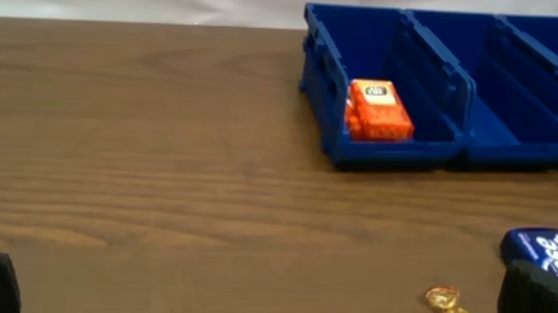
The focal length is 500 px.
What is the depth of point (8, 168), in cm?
36.9
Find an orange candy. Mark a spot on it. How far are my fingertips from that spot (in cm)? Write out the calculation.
Where the fingertips would meet: pixel (249, 289), depth ≈ 9.6 cm
Orange candy: pixel (378, 111), depth ≈ 39.1 cm
Forward = object depth - fingertip depth = 39.1 - 9.6 = 29.5 cm
Right of the fingertips ≈ 10.2 cm
Down from the fingertips ≈ -3.0 cm
Straight-line distance = √(forward² + right² + down²) = √(29.5² + 10.2² + (-3.0)²) = 31.4 cm
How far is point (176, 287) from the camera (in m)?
0.29
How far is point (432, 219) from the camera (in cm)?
36.2
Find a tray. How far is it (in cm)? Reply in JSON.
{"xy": [506, 127], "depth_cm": 46.3}
